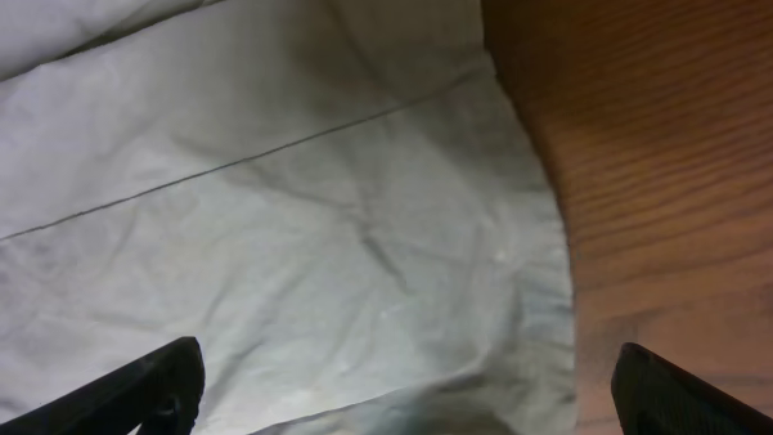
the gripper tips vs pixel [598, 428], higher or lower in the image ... higher
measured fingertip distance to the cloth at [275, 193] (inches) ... 5
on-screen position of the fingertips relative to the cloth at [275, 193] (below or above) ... below
